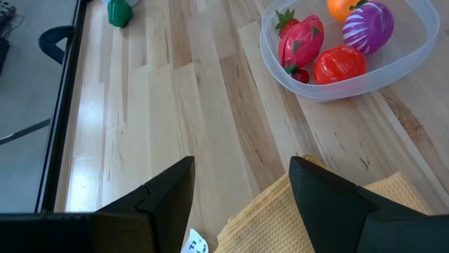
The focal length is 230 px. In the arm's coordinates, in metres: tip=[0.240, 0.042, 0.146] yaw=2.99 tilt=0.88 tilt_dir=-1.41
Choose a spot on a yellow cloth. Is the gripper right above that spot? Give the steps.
Yellow cloth: at (265, 229)
Spot straight below the gripper: (284, 205)
Gap right in the picture ≈ -0.021 m
Gap up in the picture ≈ -0.020 m
Picture right, in the arm's axes = (cos(yaw), sin(yaw)) = (cos(2.99), sin(2.99)) = (-0.989, 0.151)
Picture up, in the arm's axes = (-sin(yaw), cos(yaw)) = (-0.151, -0.989)
Move = gap right × picture right + gap up × picture up = -0.021 × (-0.989, 0.151) + (-0.020) × (-0.151, -0.989) = (0.024, 0.017) m
New position = tip + move = (0.240, 0.042) + (0.024, 0.017) = (0.264, 0.059) m
Length of the move = √(0.024² + 0.017²) = 0.029 m
Lined up (within 0.02 m)? 0.029 ≥ 0.02, so no
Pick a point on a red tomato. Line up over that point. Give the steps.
Red tomato: at (340, 64)
Spot straight below the gripper: (284, 205)
Gap right in the picture ≈ 0.079 m
Gap up in the picture ≈ 0.145 m
Picture right, in the arm's axes = (cos(yaw), sin(yaw)) = (cos(2.99), sin(2.99)) = (-0.989, 0.151)
Picture up, in the arm's axes = (-sin(yaw), cos(yaw)) = (-0.151, -0.989)
Move = gap right × picture right + gap up × picture up = 0.079 × (-0.989, 0.151) + 0.145 × (-0.151, -0.989) = (-0.100, -0.131) m
New position = tip + move = (0.240, 0.042) + (-0.100, -0.131) = (0.140, -0.089) m
Length of the move = √((-0.100)² + (-0.131)²) = 0.165 m
Lined up before the move (within 0.02 m)? 0.165 ≥ 0.02, so no
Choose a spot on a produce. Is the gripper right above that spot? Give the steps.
Produce: at (368, 27)
Spot straight below the gripper: (284, 205)
Gap right in the picture ≈ 0.114 m
Gap up in the picture ≈ 0.176 m
Picture right, in the arm's axes = (cos(yaw), sin(yaw)) = (cos(2.99), sin(2.99)) = (-0.989, 0.151)
Picture up, in the arm's axes = (-sin(yaw), cos(yaw)) = (-0.151, -0.989)
Move = gap right × picture right + gap up × picture up = 0.114 × (-0.989, 0.151) + 0.176 × (-0.151, -0.989) = (-0.139, -0.157) m
New position = tip + move = (0.240, 0.042) + (-0.139, -0.157) = (0.101, -0.115) m
Length of the move = √((-0.139)² + (-0.157)²) = 0.210 m
Lined up (within 0.02 m)? 0.210 ≥ 0.02, so no
